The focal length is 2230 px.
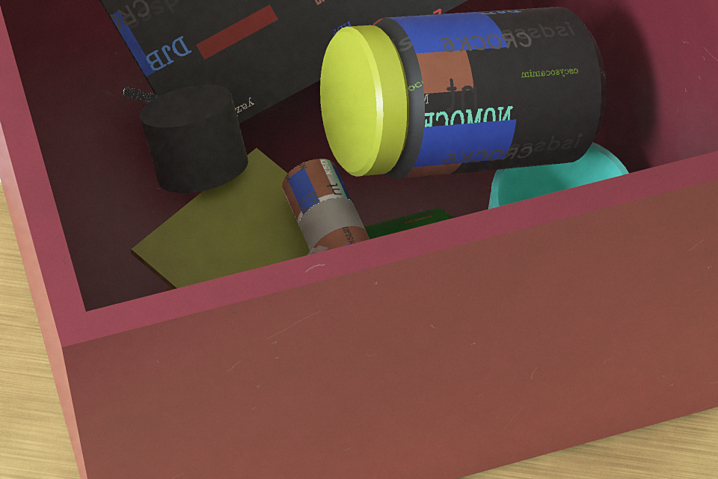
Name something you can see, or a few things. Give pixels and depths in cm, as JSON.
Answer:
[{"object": "cylinder", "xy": [194, 138], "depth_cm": 98.4}]

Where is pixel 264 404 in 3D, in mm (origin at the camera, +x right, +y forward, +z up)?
(-38, 900, -67)

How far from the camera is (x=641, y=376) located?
3.252 feet

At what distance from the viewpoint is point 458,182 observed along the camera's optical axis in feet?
3.62

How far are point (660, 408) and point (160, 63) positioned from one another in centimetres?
28.5

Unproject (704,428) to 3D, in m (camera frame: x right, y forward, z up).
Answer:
(0.162, 1.046, -0.089)

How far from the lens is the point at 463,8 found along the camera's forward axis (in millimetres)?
1158

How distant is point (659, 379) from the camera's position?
100.0 cm

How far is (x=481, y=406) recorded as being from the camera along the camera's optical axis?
38.04 inches

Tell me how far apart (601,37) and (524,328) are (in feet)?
0.67

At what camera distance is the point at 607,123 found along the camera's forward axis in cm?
108.4

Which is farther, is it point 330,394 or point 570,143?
point 570,143

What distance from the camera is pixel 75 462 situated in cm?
102.9

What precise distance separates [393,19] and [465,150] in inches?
2.53

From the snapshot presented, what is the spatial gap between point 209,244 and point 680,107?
0.707 feet

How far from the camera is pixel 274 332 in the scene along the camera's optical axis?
0.85m

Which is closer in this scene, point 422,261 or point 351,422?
point 422,261

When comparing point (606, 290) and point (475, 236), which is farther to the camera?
point (606, 290)
